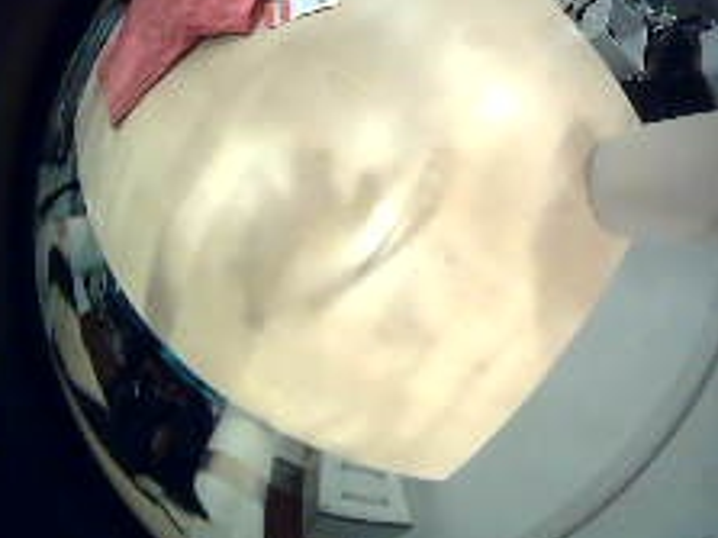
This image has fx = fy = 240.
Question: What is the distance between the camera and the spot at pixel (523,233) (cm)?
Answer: About 24.2 centimetres.

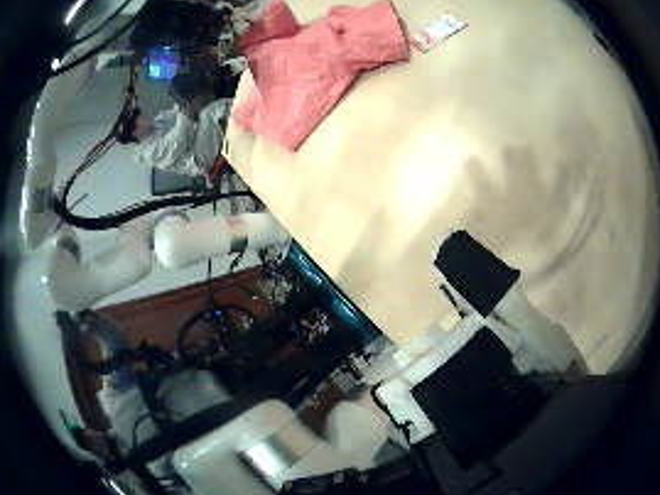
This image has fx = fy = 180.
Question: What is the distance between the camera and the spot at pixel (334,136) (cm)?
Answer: About 28.7 centimetres.

